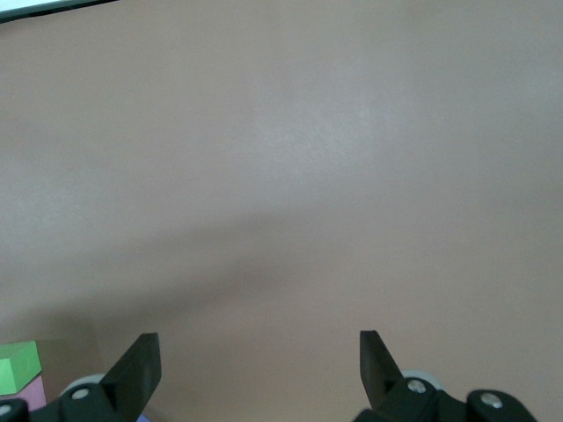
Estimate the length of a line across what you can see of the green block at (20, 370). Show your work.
True span ≈ 7.9 cm
Endpoints: (20, 343), (20, 389)
Apparent span = 389 - 343 = 46 px
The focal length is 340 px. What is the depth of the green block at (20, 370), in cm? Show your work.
Depth = focal length × true span / apparent span = 340 × 7.9 / 46 = 58.4 cm
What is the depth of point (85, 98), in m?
0.57
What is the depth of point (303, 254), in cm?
60.5
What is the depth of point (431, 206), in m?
0.60
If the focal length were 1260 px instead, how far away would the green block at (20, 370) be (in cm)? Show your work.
Depth = focal length × true span / apparent span = 1260 × 7.9 / 46 = 216.4 cm
